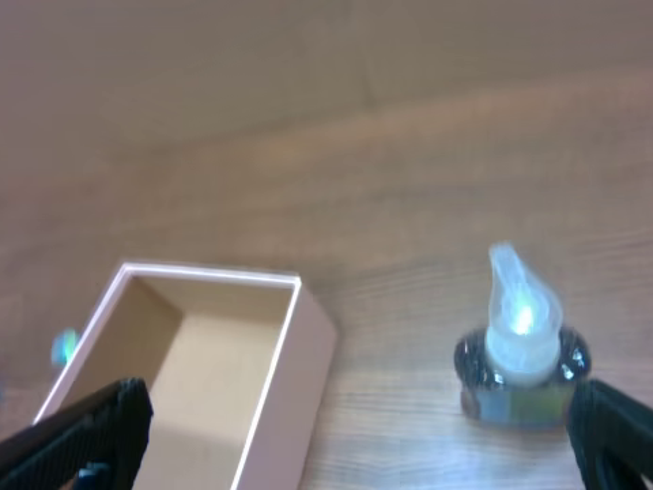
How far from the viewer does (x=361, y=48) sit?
54.1 centimetres

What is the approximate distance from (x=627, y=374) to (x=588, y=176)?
0.688ft

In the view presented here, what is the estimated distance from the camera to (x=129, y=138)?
0.704 metres

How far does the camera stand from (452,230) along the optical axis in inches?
17.97

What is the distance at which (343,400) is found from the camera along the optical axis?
1.287 feet

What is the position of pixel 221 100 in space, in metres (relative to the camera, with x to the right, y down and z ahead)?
(-0.146, -0.203, 0.627)

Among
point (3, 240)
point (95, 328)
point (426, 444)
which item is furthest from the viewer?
point (3, 240)

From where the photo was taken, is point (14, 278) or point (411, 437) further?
point (14, 278)

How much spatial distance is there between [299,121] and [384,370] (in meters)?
0.393

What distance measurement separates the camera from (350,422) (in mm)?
380

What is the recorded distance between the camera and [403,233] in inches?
18.70

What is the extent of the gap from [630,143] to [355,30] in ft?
1.092

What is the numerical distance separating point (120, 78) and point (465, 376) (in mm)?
585

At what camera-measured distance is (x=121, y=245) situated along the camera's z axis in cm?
60.6

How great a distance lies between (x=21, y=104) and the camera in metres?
0.667

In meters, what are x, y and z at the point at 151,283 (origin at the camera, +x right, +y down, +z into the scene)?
(-0.168, 0.038, 0.438)

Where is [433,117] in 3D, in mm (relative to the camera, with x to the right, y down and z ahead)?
(139, -165, 563)

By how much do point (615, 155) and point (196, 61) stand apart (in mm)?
512

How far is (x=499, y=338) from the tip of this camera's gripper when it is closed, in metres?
0.178

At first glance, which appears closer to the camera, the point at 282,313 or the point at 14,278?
the point at 282,313

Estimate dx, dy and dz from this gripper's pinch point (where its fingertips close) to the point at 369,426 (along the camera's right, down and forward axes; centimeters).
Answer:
(3.1, 12.0, 27.8)

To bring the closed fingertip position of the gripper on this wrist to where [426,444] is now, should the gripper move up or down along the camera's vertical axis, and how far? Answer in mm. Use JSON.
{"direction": "down", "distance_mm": 126}

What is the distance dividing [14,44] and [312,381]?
574mm

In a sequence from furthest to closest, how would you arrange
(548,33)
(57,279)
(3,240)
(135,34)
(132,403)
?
(3,240) > (57,279) > (135,34) > (548,33) > (132,403)

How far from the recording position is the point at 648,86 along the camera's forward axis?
0.484 meters

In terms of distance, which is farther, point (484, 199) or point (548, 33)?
point (548, 33)

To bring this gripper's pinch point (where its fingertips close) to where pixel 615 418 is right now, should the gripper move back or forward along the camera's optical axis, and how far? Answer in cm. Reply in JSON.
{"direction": "back", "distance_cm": 2.0}
